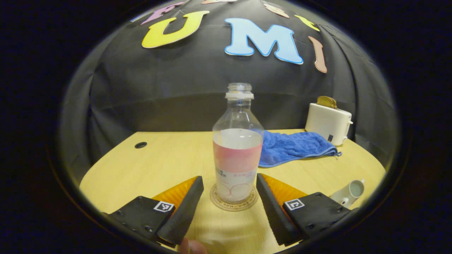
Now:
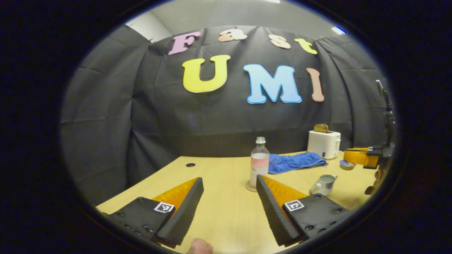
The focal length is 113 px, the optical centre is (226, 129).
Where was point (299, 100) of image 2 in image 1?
[300, 62]
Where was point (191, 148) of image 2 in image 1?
[145, 121]
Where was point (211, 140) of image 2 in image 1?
[168, 108]
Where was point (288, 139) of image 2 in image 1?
[282, 110]
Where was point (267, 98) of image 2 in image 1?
[255, 51]
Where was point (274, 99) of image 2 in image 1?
[265, 53]
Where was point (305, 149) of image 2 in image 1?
[302, 126]
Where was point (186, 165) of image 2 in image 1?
[136, 145]
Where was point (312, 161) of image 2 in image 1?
[320, 147]
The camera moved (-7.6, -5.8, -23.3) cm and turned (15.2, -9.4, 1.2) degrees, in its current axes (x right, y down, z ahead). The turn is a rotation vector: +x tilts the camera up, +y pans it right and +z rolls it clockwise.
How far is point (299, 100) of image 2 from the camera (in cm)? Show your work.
Match in image 1: (300, 62)
Lens distortion: too large to triangulate
Depth by eye ~ 64.3 cm
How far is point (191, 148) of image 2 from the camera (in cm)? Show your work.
Match in image 1: (145, 121)
Lens distortion: too large to triangulate
Depth by eye ~ 73.0 cm
